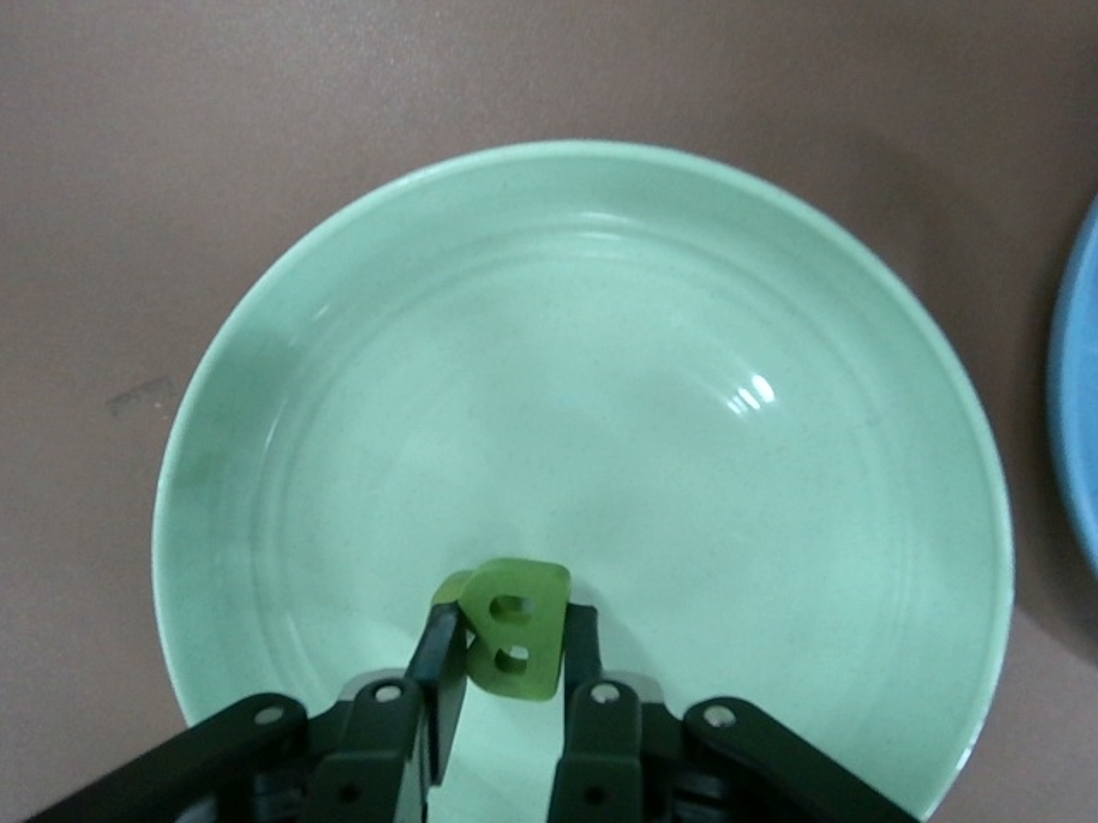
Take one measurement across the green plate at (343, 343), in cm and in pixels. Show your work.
Real size ≈ 18.7 cm
Opposite edges: (182, 404), (1009, 511)
Apparent size = √((1009 - 182)² + (511 - 404)²) = 834 px
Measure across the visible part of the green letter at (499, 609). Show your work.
Real size ≈ 3.2 cm
Opposite edges: (489, 691), (506, 558)
Apparent size = √((506 - 489)² + (691 - 558)²) = 134 px
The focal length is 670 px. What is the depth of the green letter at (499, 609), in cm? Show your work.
Distance from the camera = focal length · real size / apparent size = 670 · 3.2 / 134 = 16.0 cm
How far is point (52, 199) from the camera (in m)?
0.177
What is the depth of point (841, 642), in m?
0.172
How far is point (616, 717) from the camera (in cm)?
11.2
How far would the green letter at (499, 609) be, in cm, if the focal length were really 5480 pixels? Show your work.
Distance from the camera = focal length · real size / apparent size = 5480 · 3.2 / 134 = 130.9 cm
